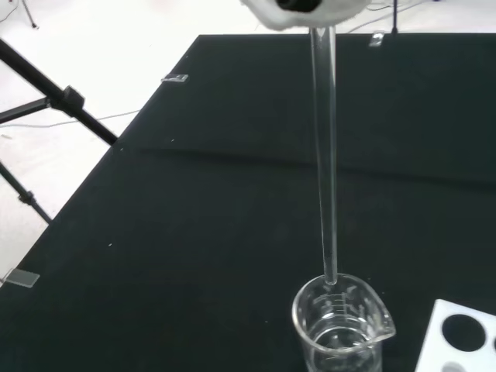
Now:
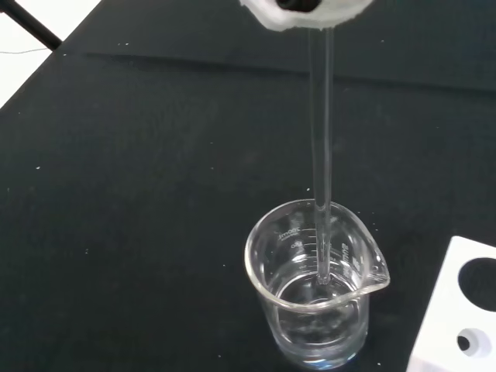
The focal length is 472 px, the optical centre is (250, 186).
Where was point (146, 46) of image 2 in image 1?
[190, 142]
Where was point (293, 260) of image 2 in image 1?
[323, 317]
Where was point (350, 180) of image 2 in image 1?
[361, 253]
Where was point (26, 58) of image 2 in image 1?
[55, 130]
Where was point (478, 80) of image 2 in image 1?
[457, 172]
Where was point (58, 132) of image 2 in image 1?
[125, 215]
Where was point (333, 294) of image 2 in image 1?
[354, 343]
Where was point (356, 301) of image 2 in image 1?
[372, 348]
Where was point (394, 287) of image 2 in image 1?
[399, 337]
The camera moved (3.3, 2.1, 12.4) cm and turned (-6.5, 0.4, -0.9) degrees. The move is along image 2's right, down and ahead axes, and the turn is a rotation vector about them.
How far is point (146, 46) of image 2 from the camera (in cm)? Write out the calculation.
Same point in image 1: (190, 142)
Lens distortion: small
Without the rotation = (190, 142) rotated by (6.5, -0.4, 0.9) degrees = (187, 86)
Parallax in x = 187 - 146 = 41 px
Pixels from centre = 187 - 250 = -63 px
Depth = (focal length * move right - pixels from centre * move ahead) / parallax = (472 * 3.3 - (-63) * 12.4) / 41 = (1557.6 - (-781.2)) / 41 = 2338.8 / 41 = 57.0 cm
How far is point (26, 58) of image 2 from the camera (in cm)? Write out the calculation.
Same point in image 1: (55, 130)
Lens distortion: small
Without the rotation = (55, 130) rotated by (6.5, -0.4, 0.9) degrees = (48, 71)
Parallax in x = 48 - 26 = 22 px
Pixels from centre = 48 - 250 = -202 px
Depth = (focal length * move right - pixels from centre * move ahead) / parallax = (472 * 3.3 - (-202) * 12.4) / 22 = (1557.6 - (-2504.8)) / 22 = 4062.4 / 22 = 184.7 cm
